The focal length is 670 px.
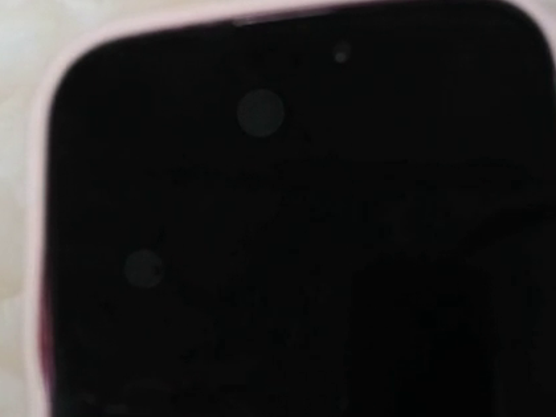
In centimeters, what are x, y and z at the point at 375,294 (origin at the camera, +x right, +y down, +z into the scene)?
(1.5, 1.4, 10.6)

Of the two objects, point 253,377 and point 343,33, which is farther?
point 343,33

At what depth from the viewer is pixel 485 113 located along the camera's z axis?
11.3cm

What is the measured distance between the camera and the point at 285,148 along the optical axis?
11.5 cm

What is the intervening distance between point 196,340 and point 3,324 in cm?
4.5

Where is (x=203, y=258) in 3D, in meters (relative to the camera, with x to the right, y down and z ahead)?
(-0.012, 0.008, 0.111)

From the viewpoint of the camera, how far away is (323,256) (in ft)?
0.356

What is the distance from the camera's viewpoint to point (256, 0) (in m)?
0.136

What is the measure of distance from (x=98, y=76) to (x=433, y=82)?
6.5 centimetres

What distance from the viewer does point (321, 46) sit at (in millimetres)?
122

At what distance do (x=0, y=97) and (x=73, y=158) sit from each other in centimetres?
3.1

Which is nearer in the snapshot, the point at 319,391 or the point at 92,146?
the point at 319,391

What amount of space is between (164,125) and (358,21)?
1.60 inches

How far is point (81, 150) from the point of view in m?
0.127

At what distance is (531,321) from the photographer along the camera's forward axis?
0.101 m

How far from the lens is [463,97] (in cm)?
11.4

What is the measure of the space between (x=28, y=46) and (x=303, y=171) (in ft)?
0.247

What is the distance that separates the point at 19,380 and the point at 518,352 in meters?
0.089

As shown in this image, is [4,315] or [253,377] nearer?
[253,377]

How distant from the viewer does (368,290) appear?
10.6cm

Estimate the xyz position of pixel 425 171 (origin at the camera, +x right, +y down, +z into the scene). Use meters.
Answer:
(0.025, -0.006, 0.112)
